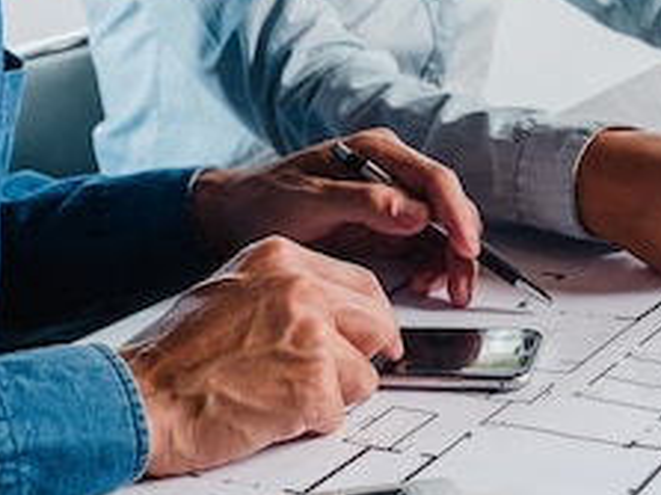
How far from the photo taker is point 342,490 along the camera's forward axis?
2.83 feet

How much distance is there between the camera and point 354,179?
126 centimetres

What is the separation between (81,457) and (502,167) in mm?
483

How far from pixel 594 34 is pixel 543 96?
16cm

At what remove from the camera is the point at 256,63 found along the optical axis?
153cm

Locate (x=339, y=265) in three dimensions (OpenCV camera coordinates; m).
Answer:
(0.00, 0.01, 1.08)

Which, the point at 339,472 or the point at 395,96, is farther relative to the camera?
the point at 395,96

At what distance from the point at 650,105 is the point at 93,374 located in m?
0.87

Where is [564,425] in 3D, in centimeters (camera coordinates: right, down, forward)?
(11, 8, 97)

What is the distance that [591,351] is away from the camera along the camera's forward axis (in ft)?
3.53

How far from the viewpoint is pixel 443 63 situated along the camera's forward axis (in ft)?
6.10

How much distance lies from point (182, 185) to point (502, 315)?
259mm

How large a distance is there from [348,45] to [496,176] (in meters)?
0.25

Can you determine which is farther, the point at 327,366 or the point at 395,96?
the point at 395,96

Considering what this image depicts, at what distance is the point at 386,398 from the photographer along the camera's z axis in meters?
1.02

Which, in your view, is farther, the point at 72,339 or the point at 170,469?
the point at 72,339

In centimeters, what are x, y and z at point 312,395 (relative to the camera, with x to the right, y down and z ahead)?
(-1, 7, 96)

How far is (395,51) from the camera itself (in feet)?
5.91

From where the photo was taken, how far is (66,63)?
1837 millimetres

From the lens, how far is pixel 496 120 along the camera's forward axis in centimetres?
134

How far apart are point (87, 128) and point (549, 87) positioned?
34.1 inches
